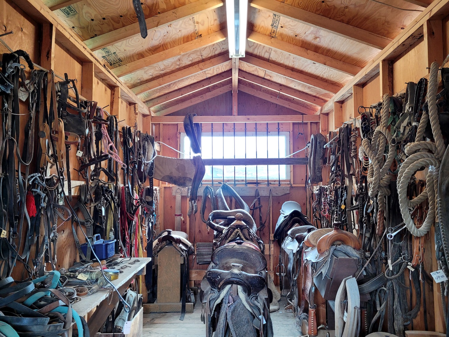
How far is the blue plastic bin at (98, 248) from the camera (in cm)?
256.2
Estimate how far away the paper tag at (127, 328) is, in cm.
238.9
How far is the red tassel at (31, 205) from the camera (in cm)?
185.6
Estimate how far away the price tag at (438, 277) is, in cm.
193.6
